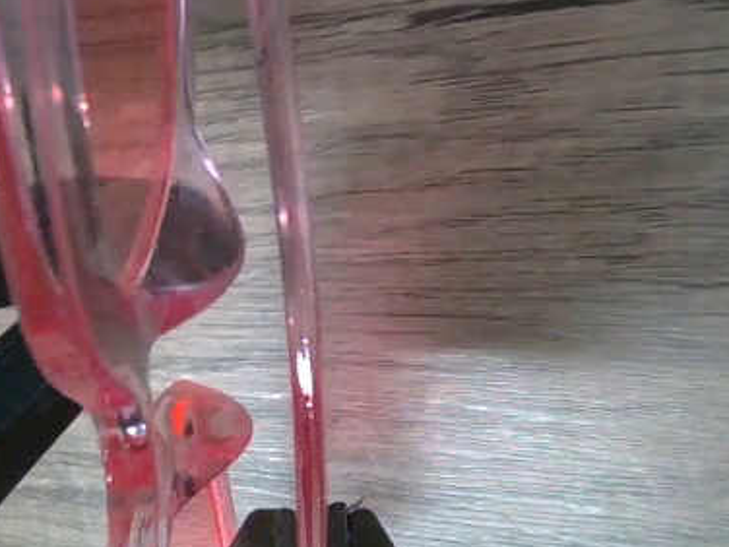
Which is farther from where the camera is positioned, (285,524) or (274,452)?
(274,452)

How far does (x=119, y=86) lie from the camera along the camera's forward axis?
4.67 inches

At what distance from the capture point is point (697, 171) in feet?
0.346

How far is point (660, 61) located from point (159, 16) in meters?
0.072

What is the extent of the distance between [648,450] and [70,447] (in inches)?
4.13

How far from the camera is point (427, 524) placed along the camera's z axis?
0.433 ft

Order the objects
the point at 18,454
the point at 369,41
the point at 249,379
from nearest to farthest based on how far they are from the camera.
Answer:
the point at 18,454, the point at 369,41, the point at 249,379

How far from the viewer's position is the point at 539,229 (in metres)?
0.112

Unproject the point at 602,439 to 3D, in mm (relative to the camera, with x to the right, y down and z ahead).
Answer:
(37, 26, 120)

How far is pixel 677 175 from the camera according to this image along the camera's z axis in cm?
10.6

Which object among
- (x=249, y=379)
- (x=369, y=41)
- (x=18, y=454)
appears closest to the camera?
(x=18, y=454)

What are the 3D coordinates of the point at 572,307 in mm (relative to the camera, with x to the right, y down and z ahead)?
(31, 5, 115)

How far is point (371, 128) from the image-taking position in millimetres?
113

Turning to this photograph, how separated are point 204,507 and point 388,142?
0.073 meters

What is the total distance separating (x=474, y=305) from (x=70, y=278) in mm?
65

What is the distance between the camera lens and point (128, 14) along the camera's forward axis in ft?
0.375

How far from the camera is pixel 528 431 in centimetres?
12.2

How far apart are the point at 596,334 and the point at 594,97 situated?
3.4 cm

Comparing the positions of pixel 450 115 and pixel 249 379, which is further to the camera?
pixel 249 379

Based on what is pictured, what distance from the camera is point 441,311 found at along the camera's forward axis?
0.392 ft

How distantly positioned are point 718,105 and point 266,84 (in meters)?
0.062

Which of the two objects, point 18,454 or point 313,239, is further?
point 313,239

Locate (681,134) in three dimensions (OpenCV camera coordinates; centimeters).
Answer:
(4.2, -1.8, 10.4)
